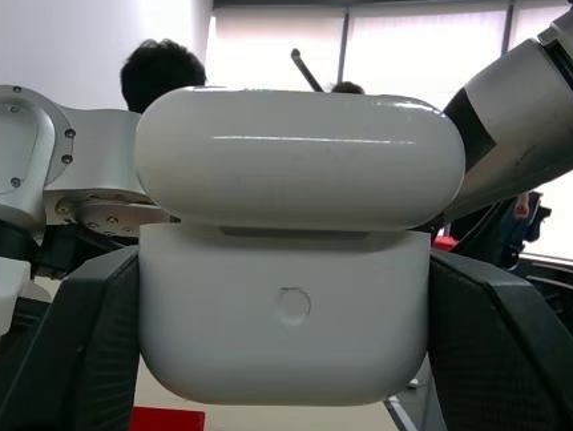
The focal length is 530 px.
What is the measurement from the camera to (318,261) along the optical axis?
0.087m

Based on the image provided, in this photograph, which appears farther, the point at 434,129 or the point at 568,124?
the point at 568,124

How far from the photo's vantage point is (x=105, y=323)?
0.225 feet

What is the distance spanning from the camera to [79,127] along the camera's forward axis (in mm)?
243

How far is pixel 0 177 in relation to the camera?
0.213 metres

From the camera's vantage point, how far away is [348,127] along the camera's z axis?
0.079 metres

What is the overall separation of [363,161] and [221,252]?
0.089 feet

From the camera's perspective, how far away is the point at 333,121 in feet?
0.261

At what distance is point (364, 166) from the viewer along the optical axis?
7.8cm

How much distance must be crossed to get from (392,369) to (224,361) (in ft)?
0.091

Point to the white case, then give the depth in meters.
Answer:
[294,249], 0.088 meters

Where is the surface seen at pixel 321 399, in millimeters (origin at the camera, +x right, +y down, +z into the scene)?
(6, 31, 88)

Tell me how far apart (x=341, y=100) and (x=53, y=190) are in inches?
7.27

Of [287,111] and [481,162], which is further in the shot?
[481,162]

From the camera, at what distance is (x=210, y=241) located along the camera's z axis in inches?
3.42

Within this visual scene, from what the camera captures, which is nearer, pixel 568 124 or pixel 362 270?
pixel 362 270

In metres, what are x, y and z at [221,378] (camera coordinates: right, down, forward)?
(-0.011, 0.027, 0.085)
